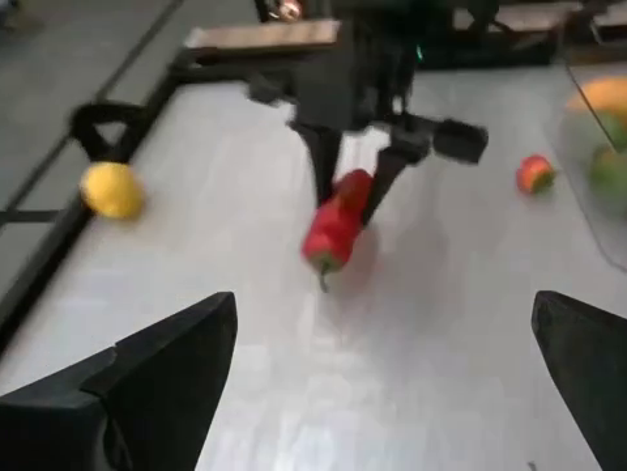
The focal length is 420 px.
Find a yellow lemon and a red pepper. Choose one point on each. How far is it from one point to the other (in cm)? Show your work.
Yellow lemon: pixel (111, 187), depth ≈ 41.5 cm
Red pepper: pixel (337, 221), depth ≈ 33.3 cm
Gap in the image plane ≈ 22.8 cm
Depth gap = 41.5 - 33.3 = 8.2 cm
Total distance = sqrt(gap in the image plane^2 + depth gap^2) = sqrt(22.8^2 + 8.2^2) = 24.2 cm
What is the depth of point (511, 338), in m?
0.310
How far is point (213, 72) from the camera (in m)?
0.604
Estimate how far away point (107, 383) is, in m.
0.061
